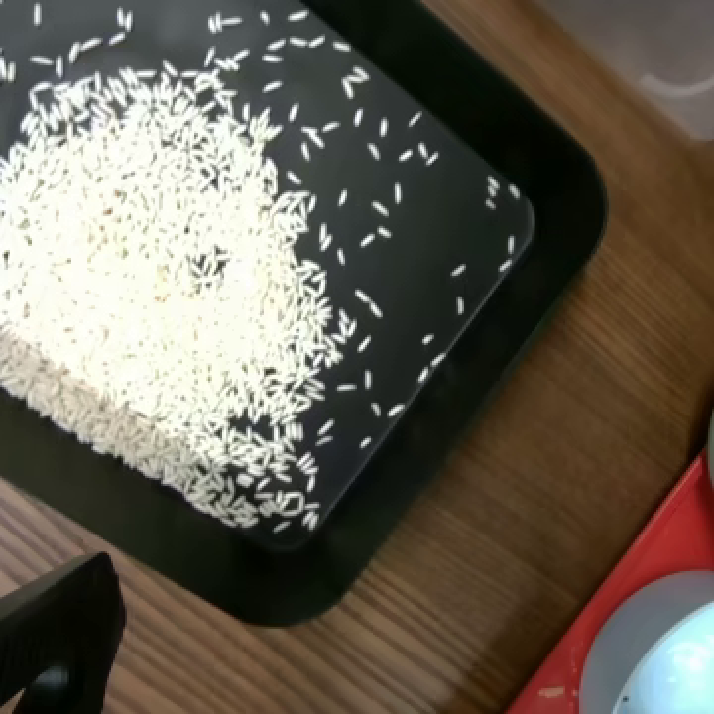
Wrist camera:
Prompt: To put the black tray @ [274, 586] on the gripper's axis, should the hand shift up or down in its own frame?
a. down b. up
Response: a

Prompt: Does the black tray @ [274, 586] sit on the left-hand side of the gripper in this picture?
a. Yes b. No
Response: a

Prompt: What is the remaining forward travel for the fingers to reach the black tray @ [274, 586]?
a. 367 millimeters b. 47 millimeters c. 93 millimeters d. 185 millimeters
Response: c

